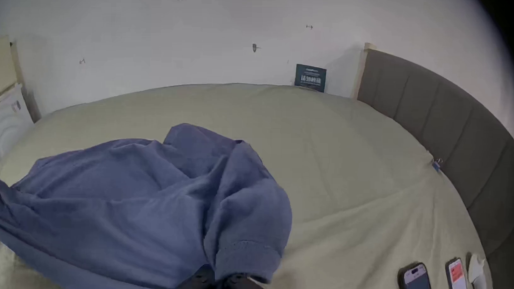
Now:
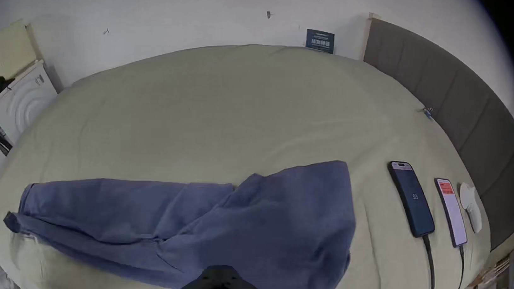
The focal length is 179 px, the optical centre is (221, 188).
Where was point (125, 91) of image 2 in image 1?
[79, 145]
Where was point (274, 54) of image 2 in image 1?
[259, 97]
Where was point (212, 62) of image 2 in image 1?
[183, 109]
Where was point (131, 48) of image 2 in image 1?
[107, 82]
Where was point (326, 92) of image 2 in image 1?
[324, 157]
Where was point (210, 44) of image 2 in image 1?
[189, 81]
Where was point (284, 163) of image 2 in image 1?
out of view
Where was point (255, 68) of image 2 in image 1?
[232, 119]
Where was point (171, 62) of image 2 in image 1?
[140, 105]
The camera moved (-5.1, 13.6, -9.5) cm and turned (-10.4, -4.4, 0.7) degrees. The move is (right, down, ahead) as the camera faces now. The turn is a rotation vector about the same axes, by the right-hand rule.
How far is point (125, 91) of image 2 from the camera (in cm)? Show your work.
Match in image 1: (79, 145)
Lens distortion: too large to triangulate
Depth by eye: about 49.0 cm
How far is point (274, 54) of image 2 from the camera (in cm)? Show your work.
Match in image 1: (259, 97)
Lens distortion: too large to triangulate
Depth by eye: about 59.5 cm
